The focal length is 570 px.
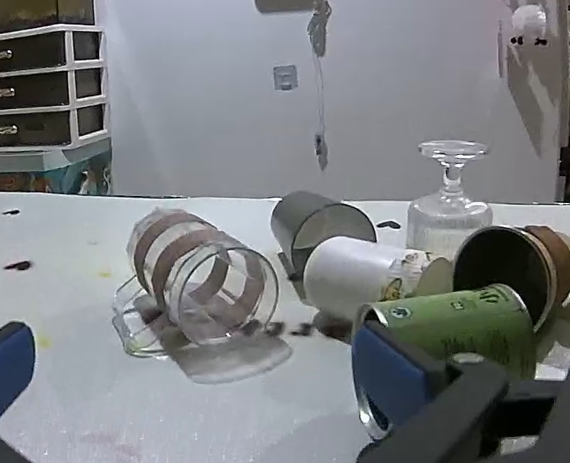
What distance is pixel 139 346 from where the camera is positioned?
0.388 metres

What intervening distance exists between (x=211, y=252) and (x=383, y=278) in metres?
0.115

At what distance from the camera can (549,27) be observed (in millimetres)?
1108

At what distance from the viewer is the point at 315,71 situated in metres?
1.261

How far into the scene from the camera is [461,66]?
46.87 inches

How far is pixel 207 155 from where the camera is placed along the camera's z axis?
1372 mm

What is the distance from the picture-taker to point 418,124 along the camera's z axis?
1251mm

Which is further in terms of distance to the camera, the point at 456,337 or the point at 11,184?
the point at 11,184

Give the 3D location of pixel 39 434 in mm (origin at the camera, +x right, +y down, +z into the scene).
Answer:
(-135, 118, 285)

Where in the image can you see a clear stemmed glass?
[452, 194]

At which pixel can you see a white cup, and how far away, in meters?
(364, 274), 0.381 meters

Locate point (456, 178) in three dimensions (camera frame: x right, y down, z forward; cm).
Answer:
(13.6, -3.9, 43.3)

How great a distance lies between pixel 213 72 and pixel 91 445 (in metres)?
1.140

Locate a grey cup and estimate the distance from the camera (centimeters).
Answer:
(322, 228), 45.1 centimeters

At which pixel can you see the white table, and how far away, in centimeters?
[52, 239], 61.3 centimeters

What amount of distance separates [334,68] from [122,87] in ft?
1.762

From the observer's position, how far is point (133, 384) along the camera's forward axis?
344mm

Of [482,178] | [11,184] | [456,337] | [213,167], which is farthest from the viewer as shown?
[213,167]

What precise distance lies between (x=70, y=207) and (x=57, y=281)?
0.859ft

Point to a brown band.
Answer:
[557,261]

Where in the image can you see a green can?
[448, 346]

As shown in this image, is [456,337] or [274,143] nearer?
[456,337]

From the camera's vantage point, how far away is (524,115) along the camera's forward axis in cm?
119.6
